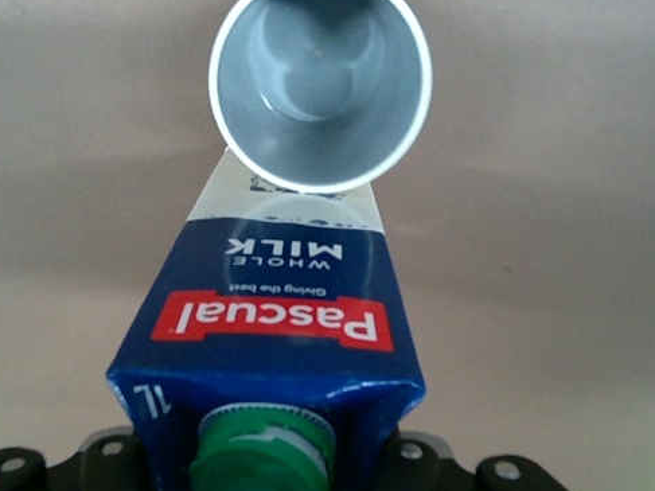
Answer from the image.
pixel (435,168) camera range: 31 centimetres.
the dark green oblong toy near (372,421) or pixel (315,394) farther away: Not in view.
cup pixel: (320,78)
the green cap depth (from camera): 11 centimetres.
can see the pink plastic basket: 0.
